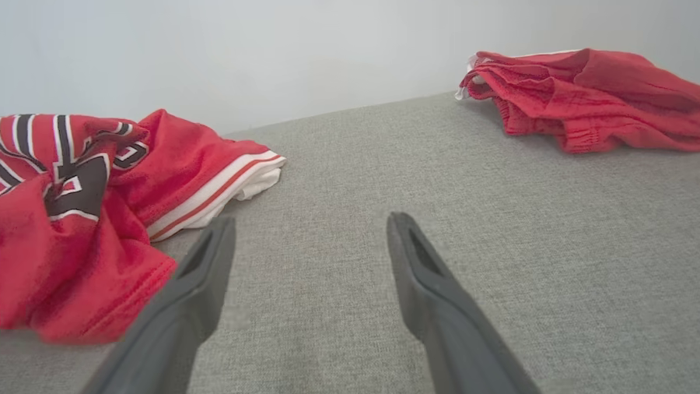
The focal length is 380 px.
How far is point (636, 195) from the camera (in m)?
0.222
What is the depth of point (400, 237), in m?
0.101
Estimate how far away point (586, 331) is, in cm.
16.4
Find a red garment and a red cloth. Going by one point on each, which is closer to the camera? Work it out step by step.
Red garment: pixel (29, 204), depth ≈ 17.5 cm
Red cloth: pixel (592, 97), depth ≈ 24.7 cm
Comparison: 17.5 < 24.7
Closer: red garment
